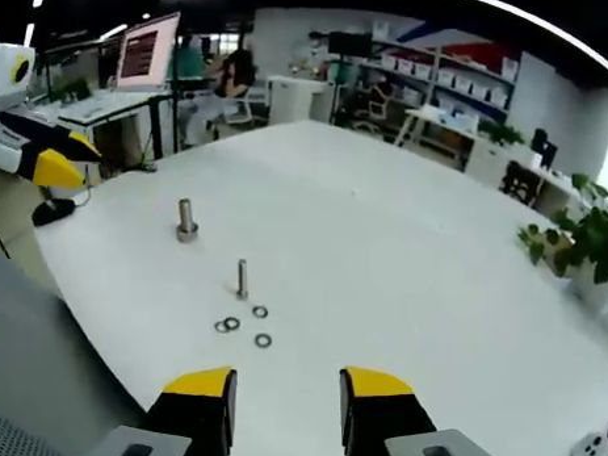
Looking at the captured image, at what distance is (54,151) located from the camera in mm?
157

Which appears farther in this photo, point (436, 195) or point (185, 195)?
point (436, 195)

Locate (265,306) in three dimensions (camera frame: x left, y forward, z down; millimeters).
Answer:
(46, 333, 98)

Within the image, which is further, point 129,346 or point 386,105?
point 386,105

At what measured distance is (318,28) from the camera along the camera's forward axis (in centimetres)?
467.5

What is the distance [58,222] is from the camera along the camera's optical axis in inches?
15.70

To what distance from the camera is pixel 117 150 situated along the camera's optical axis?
1.859 meters

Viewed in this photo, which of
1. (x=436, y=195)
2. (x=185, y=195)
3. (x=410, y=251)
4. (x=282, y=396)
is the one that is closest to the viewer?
(x=282, y=396)

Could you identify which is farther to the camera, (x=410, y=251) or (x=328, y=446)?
(x=410, y=251)

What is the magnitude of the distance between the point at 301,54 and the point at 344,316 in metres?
6.039

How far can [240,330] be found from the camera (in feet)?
0.975

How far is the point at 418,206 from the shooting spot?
64.5 centimetres

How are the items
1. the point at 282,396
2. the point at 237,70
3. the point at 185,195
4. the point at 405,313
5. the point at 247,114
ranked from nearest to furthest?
the point at 282,396
the point at 405,313
the point at 185,195
the point at 237,70
the point at 247,114

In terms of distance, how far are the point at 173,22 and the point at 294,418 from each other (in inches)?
35.69

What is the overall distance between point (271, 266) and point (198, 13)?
533.1 centimetres

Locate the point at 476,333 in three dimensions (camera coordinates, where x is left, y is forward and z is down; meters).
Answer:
(-0.262, 0.335, 0.150)

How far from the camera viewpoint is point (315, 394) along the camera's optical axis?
24.4 centimetres

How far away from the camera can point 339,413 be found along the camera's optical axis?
9.02 inches

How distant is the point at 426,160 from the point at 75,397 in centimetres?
120.6

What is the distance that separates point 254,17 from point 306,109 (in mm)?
3693

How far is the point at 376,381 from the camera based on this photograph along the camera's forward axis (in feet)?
0.291

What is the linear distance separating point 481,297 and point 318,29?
6036 mm

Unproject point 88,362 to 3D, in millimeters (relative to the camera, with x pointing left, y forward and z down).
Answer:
(247, 220, 153)
